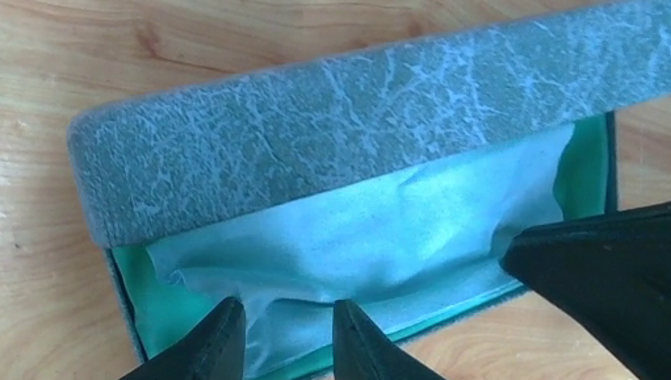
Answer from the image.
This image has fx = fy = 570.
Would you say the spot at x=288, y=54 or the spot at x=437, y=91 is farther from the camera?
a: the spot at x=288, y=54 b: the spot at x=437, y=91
a
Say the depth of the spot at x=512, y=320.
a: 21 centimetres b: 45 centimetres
a
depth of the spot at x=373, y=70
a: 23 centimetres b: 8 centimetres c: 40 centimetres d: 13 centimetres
b
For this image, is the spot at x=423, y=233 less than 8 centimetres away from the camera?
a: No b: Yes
a
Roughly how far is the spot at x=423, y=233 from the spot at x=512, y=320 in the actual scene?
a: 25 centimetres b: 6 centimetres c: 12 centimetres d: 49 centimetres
b
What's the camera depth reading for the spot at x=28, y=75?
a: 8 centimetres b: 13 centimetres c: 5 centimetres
b
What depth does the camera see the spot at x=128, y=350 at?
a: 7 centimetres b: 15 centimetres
b
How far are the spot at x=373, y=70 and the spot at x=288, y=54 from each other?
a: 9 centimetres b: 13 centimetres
a
